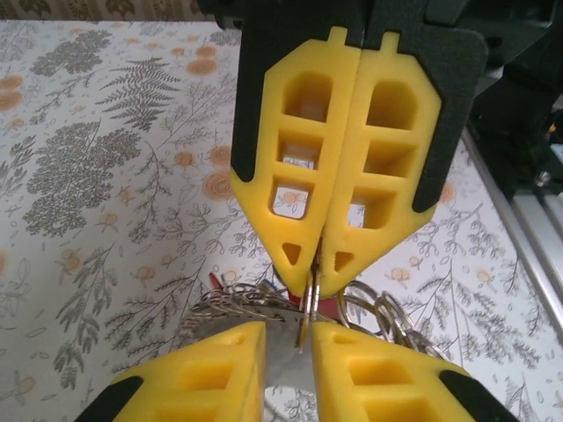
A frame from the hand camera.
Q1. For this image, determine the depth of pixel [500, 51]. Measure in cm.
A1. It's 10.3 cm away.

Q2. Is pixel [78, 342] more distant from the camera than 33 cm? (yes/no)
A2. No.

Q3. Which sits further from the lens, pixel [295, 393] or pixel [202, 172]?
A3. Pixel [202, 172] is further away.

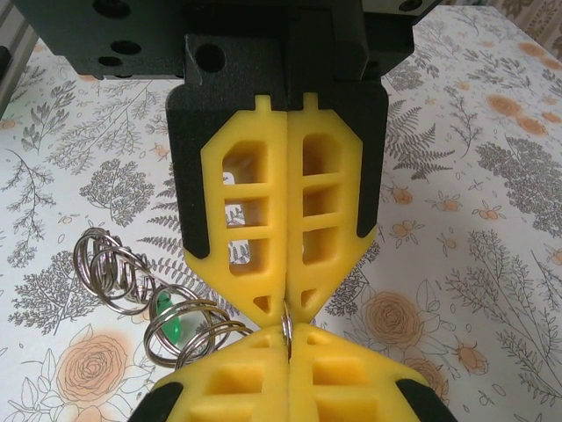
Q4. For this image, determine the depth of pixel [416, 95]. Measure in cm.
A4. It's 41.0 cm away.

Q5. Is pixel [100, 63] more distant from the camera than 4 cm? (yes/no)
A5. Yes.

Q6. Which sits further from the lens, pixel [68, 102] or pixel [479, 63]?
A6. Pixel [479, 63] is further away.

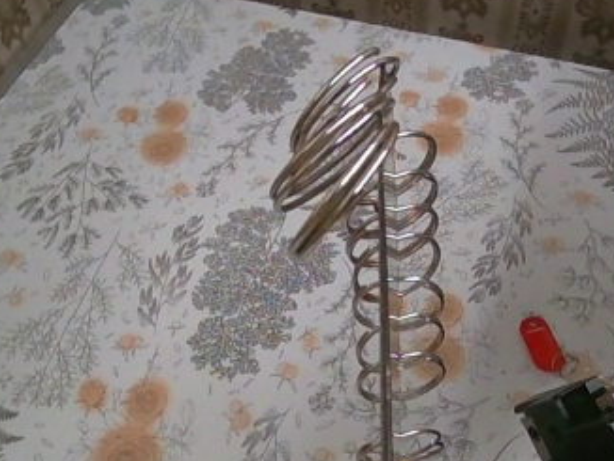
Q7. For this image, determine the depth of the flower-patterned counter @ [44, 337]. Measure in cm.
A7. It's 54.4 cm away.

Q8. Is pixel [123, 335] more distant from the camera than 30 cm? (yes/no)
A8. Yes.

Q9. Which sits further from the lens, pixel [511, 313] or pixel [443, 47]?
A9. Pixel [443, 47] is further away.

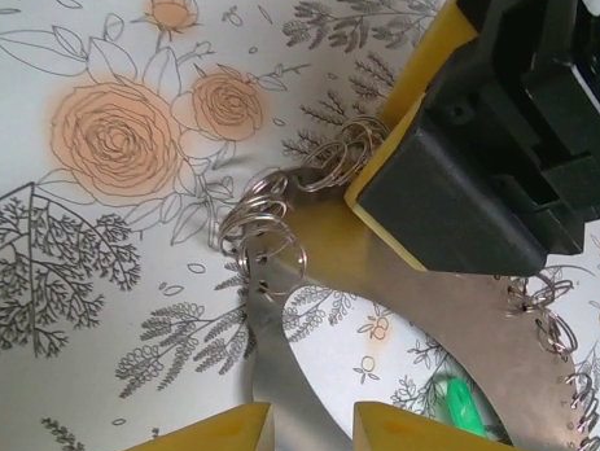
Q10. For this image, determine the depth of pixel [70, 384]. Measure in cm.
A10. It's 13.3 cm away.

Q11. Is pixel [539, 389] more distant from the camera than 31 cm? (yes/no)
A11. No.

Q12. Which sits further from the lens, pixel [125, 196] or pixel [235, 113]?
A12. Pixel [235, 113] is further away.

